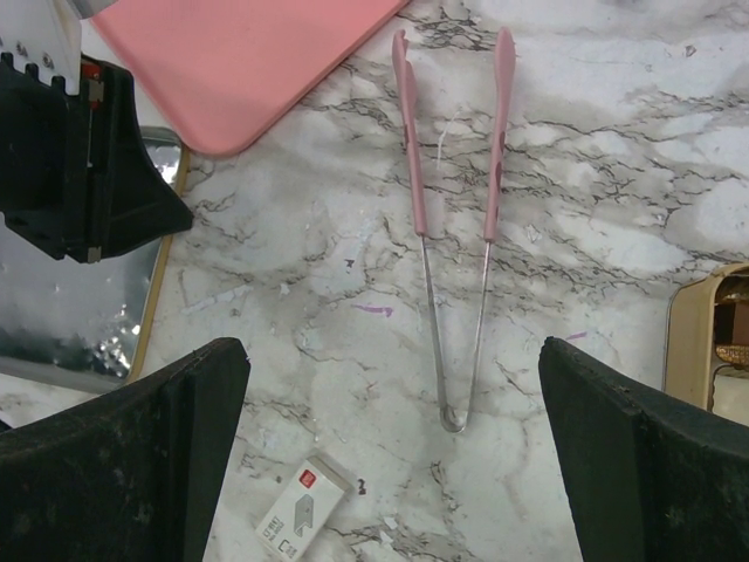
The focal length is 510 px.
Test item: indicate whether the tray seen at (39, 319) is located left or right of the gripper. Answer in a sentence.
With respect to the fingers, the tray seen at (39, 319) is located on the left.

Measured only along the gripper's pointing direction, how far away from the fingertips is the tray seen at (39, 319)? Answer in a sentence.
Counting only the direction the gripper points, the tray seen at (39, 319) is ahead of the jaw tips by 131 mm.

